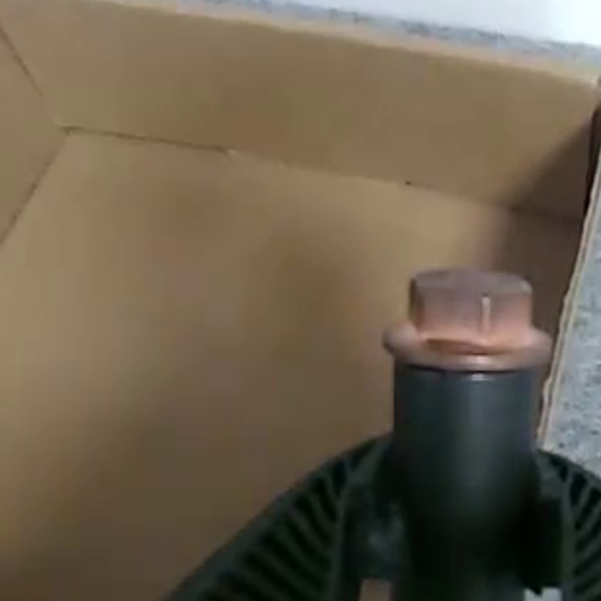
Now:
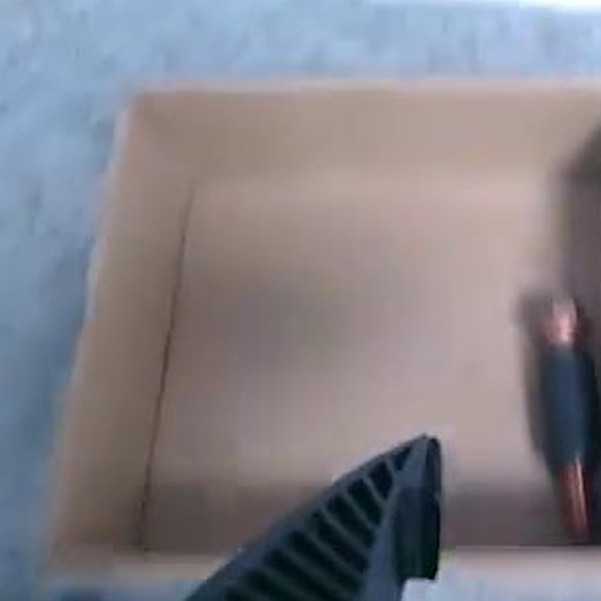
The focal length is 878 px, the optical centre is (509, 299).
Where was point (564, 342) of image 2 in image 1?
moved
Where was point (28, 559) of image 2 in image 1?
out of view
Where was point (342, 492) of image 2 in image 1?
on the gripper
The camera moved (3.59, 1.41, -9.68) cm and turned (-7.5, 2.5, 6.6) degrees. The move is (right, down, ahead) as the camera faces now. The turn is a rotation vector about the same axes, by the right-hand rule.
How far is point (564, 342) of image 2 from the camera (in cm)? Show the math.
In image 1: it moved, so can't triangulate
Depth: about 28.3 cm
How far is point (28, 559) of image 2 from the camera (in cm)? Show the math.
In image 1: out of view, so can't triangulate
Depth: about 27.8 cm
